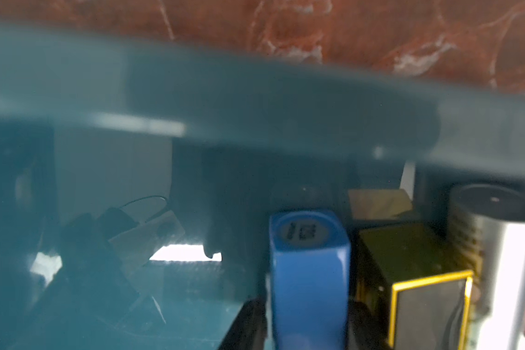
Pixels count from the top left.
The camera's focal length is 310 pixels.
Which way should the end effector shift to line up with the silver cylindrical tube, left or right? Answer: Right.
